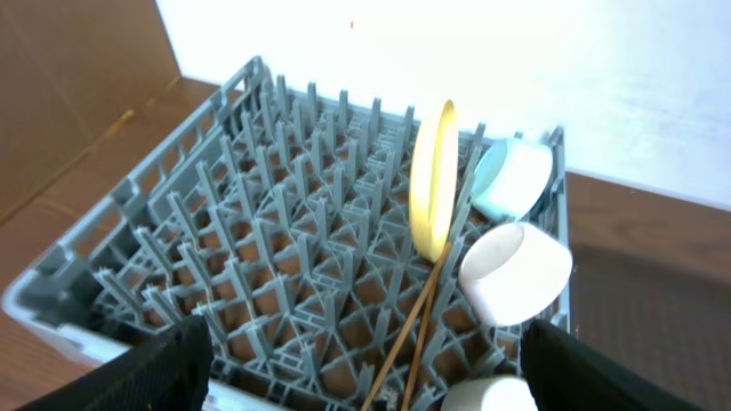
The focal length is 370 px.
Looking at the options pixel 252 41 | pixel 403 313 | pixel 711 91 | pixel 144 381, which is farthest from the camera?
pixel 252 41

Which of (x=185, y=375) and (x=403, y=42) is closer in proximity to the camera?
(x=185, y=375)

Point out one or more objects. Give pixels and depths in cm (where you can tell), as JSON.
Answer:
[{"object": "light blue bowl", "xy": [487, 171], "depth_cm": 47.1}, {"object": "white bowl", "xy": [514, 272], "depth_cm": 34.3}, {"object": "round yellow plate", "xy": [431, 182]}]

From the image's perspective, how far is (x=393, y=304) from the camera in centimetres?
43.2

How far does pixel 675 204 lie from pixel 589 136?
178 millimetres

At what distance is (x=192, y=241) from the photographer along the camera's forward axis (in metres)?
0.47

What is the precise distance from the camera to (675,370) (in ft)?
1.35

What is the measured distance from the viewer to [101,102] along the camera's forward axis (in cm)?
57.3

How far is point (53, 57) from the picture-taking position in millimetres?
491

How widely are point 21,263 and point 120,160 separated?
19.0 cm

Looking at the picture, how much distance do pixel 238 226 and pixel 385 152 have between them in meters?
0.25

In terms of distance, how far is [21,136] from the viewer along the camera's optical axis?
48.0 centimetres

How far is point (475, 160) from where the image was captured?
0.57 meters

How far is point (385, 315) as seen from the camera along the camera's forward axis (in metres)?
0.38

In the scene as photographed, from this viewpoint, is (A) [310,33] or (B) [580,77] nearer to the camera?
(B) [580,77]

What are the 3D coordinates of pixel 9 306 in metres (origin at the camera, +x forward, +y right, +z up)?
(0.319, -0.311, -0.087)

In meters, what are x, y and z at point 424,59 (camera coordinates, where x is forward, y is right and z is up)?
(0.553, 0.084, 0.219)

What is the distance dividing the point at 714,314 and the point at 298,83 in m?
0.68
